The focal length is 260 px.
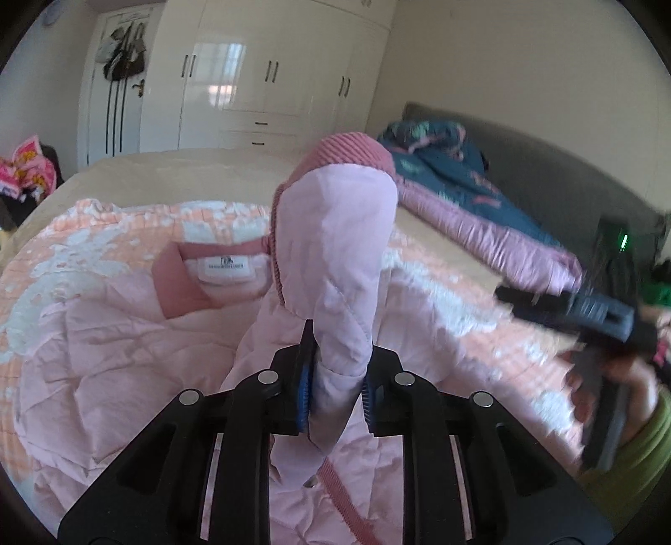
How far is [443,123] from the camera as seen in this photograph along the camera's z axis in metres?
1.086

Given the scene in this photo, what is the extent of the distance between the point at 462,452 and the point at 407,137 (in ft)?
4.617

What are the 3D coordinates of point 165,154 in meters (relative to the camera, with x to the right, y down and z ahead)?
(-0.916, -0.609, 1.070)

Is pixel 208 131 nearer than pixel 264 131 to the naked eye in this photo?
Yes

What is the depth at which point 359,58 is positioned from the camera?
2.129 m

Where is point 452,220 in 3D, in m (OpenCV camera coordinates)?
(0.400, -0.160, 0.813)

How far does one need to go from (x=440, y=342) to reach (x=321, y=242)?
294 mm

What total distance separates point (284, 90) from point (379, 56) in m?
1.218

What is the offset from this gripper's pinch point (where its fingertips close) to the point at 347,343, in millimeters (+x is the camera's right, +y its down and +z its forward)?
(4, -10, -51)

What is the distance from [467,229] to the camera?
0.764 meters

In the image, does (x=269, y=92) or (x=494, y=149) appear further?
(x=269, y=92)

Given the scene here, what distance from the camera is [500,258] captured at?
2.171 feet

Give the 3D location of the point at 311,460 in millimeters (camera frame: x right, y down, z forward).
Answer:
(-12, 94, 100)

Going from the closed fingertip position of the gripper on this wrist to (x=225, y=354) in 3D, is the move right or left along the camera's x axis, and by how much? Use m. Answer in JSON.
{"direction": "left", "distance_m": 0.116}

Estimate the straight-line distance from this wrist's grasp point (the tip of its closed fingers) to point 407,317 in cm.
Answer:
21.3

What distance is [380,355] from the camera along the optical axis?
93mm

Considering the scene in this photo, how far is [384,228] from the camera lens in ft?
0.255

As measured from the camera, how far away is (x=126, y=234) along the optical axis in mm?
403

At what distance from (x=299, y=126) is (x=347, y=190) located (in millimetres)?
2735

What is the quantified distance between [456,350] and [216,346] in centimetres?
29.3

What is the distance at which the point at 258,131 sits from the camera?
2217 mm

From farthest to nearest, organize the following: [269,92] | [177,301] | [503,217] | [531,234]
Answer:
[269,92]
[503,217]
[531,234]
[177,301]

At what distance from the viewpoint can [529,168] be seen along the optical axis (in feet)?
3.787

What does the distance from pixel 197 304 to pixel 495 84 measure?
2273 millimetres

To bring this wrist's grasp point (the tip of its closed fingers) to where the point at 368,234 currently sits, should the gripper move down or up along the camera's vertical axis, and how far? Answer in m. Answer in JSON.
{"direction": "up", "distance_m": 0.045}

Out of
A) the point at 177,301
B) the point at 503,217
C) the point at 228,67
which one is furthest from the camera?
the point at 228,67
